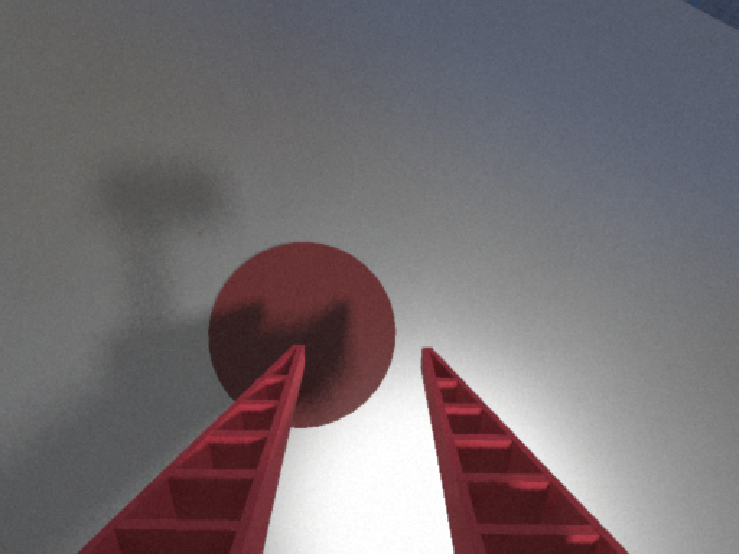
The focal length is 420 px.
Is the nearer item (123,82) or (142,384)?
(142,384)

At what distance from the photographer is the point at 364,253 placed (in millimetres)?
255

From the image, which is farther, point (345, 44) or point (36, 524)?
point (345, 44)

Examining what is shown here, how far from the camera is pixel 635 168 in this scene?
0.974 feet

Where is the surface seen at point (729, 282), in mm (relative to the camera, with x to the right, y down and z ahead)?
(247, 3, 286)

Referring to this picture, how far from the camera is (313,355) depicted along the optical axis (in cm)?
23.3

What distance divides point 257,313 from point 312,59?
174 mm

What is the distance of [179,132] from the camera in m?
0.256

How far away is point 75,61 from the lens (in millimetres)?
257

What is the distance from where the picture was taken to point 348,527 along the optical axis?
0.220 metres

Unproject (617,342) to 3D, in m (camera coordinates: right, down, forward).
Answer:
(0.157, 0.042, 0.265)

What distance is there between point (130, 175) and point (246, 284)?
0.096m

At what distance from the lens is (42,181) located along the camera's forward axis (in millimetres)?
238

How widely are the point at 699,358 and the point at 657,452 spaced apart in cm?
6.9

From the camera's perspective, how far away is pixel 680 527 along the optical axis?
0.244 m

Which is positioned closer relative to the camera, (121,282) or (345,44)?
(121,282)

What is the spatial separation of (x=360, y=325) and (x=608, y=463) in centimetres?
16.8
